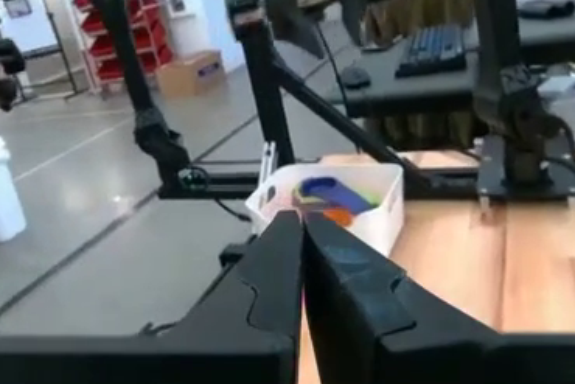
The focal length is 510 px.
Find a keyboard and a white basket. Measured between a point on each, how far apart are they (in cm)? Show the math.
Keyboard: pixel (435, 48), depth ≈ 122.7 cm
White basket: pixel (373, 179), depth ≈ 70.6 cm
Difference across the image ≈ 39.2 cm
Depth difference = 122.7 - 70.6 = 52.1 cm
Total distance = sqrt(difference across the image^2 + depth difference^2) = sqrt(39.2^2 + 52.1^2) = 65.2 cm
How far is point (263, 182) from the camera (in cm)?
79.6
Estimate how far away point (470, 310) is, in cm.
52.2
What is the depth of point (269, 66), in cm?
77.8
